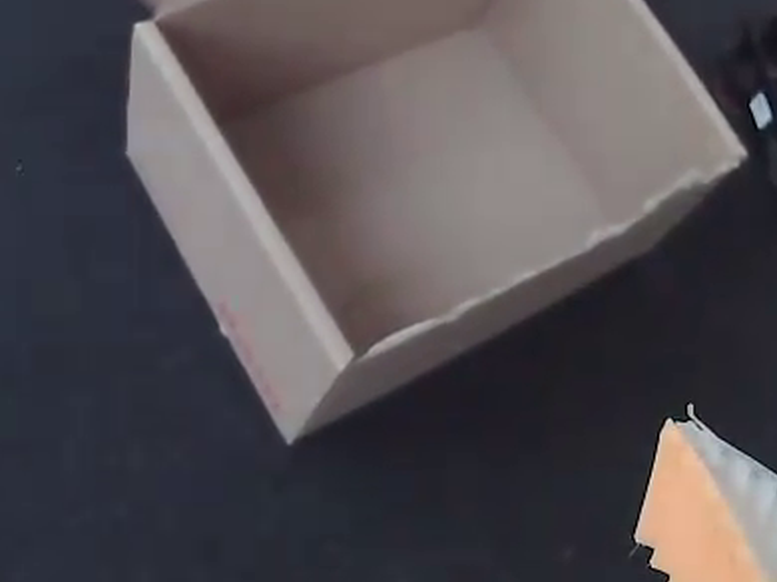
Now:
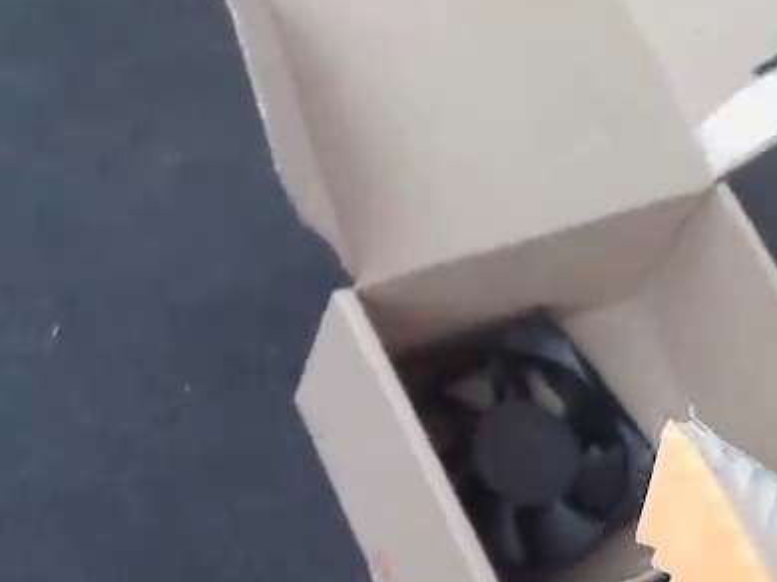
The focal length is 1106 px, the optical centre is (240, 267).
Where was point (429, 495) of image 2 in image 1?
[248, 228]
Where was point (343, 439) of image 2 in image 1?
[172, 190]
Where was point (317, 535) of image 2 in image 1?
[165, 296]
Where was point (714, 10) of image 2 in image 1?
out of view
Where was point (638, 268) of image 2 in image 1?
out of view
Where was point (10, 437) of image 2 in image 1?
out of view
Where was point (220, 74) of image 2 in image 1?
out of view
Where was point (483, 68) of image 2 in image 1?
out of view
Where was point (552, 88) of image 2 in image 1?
out of view
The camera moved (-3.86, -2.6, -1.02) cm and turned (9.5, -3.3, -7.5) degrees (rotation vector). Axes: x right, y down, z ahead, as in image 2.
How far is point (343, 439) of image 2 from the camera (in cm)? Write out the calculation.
Match in image 1: (172, 190)
Lens distortion: small
Without the rotation = (172, 190) rotated by (-9.5, 3.3, 7.5) degrees = (234, 369)
Shift in x = 234 - 343 = -109 px
Pixels from centre = 234 - 240 = -6 px
Depth = (focal length * move right - pixels from centre * move ahead) / shift = (1106 * (-3.86) - (-6) * (-1.02)) / (-109) = (-4269.16 - 6.12) / (-109) = -4275.28 / (-109) = 39.2 cm
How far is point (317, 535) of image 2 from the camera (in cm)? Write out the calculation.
Match in image 1: (165, 296)
Lens distortion: too large to triangulate
Estimated depth ~ 40.3 cm
